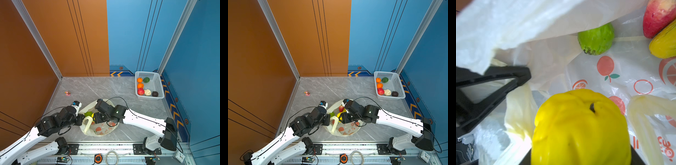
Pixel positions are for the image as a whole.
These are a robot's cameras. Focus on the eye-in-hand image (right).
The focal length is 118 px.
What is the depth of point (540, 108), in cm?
7.7
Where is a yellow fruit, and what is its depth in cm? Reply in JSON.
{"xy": [580, 133], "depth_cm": 6.2}
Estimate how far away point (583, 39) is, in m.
0.24
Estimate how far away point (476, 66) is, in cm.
7.3
